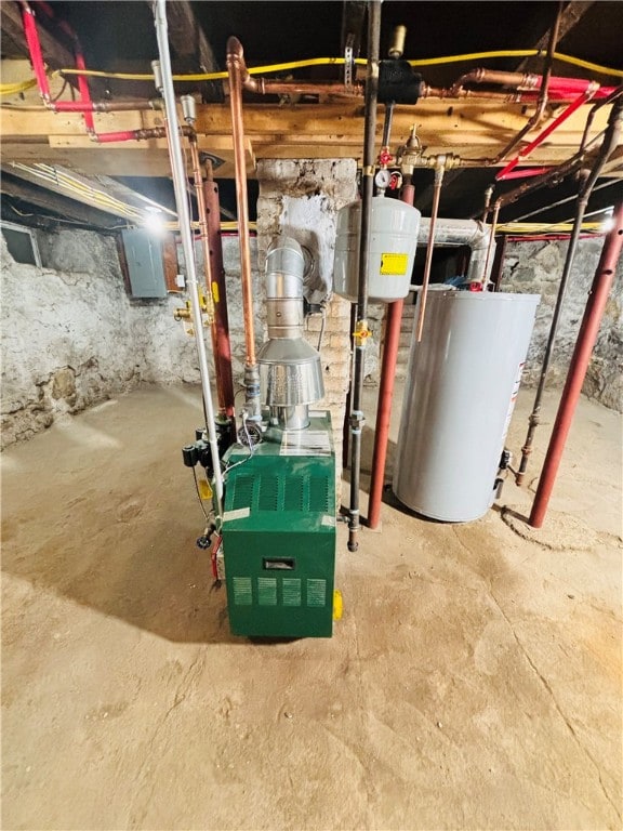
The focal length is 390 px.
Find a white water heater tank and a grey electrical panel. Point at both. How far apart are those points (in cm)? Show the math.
White water heater tank: at (461, 401), depth ≈ 170.4 cm
Grey electrical panel: at (144, 263), depth ≈ 385.7 cm
Difference in the image plane ≈ 274.2 cm
Depth difference = 385.7 - 170.4 = 215.3 cm
Distance = √(difference in the image plane² + depth difference²) = √(274.2² + 215.3²) = 348.6 cm
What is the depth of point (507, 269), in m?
3.921
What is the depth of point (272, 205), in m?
1.509
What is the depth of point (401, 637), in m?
1.375
